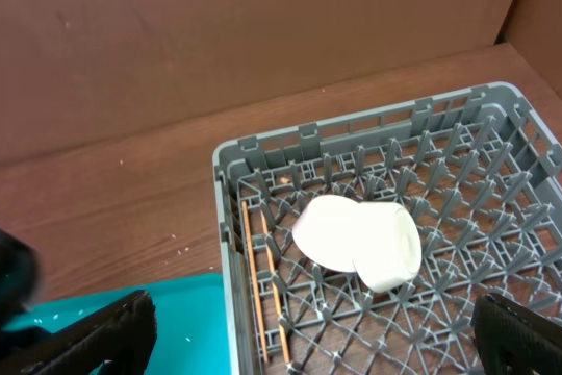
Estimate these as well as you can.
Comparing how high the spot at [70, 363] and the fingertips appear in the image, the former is lower.
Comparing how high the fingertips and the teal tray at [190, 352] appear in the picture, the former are higher.
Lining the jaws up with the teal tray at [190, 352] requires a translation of 17.1 centimetres left and 32.8 centimetres down.
